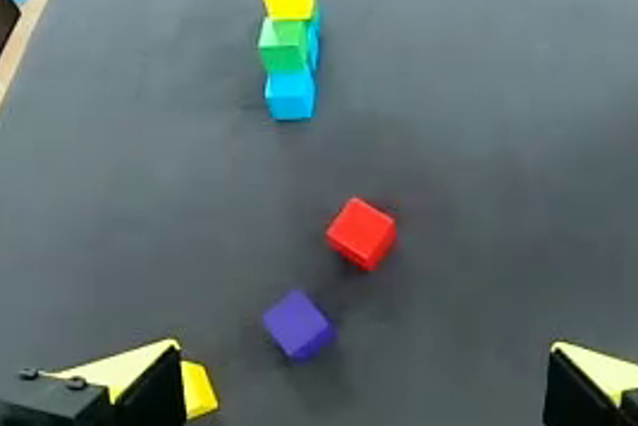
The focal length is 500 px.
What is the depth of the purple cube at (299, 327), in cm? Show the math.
Actual span ≈ 3.8 cm
Endpoints: (277, 302), (319, 351)
Span in pixels = √((319 - 277)² + (351 - 302)²) = 65 px
Distance from the camera = focal length × actual span / span in pixels = 500 × 3.8 / 65 = 29.2 cm
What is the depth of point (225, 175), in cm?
36.4
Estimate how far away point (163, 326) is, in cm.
31.2
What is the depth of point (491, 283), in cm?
30.9
